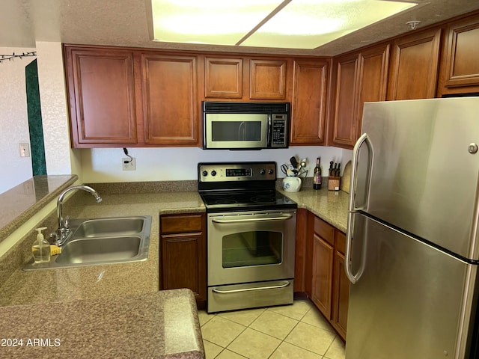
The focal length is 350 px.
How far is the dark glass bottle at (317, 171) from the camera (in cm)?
318.8
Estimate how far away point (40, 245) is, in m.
1.588
